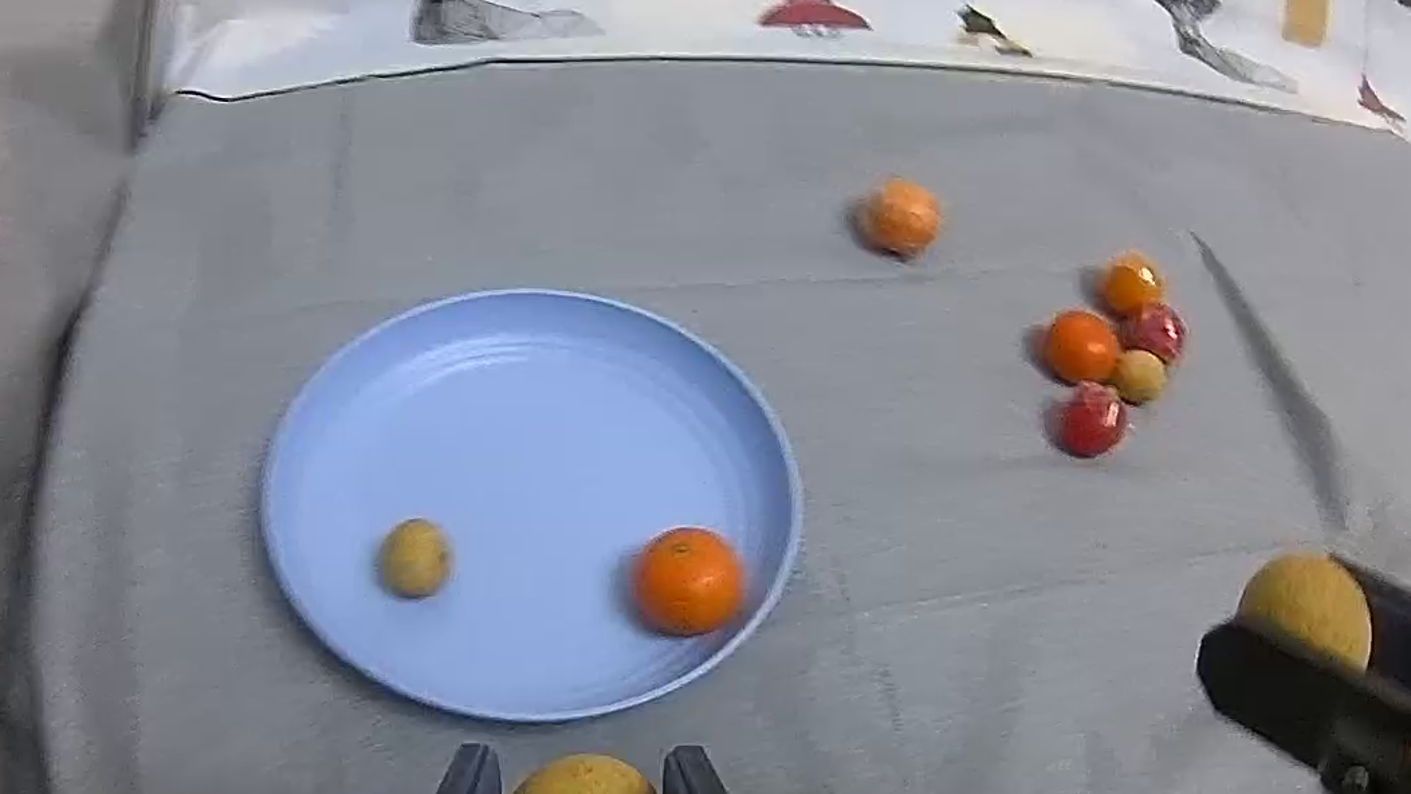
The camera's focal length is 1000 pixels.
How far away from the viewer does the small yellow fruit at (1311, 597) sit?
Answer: It's roughly 13.5 cm from the lens.
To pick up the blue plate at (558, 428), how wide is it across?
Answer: Around 19.9 cm, I'd say.
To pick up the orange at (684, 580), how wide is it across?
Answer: About 3.9 cm across.
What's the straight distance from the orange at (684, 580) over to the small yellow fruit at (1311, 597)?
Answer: roughly 22.4 cm
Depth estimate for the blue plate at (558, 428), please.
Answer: 40.2 cm or so.
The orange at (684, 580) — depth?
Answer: About 34.0 cm.
